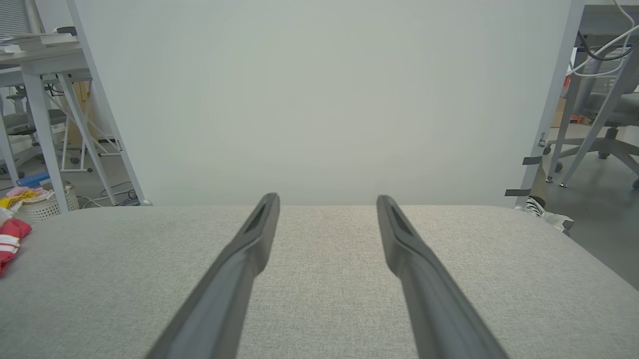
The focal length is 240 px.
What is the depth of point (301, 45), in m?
0.569
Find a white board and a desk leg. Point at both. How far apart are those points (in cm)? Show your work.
White board: pixel (322, 101), depth ~ 62.1 cm
Desk leg: pixel (65, 83), depth ~ 114.5 cm
Offset across the image ~ 128.6 cm
Depth offset = 114.5 - 62.1 = 52.4 cm
Straight-line distance = sqrt(offset across the image**2 + depth offset**2) = sqrt(128.6**2 + 52.4**2) = 138.9 cm
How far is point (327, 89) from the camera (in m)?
0.607
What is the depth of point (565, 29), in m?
0.465
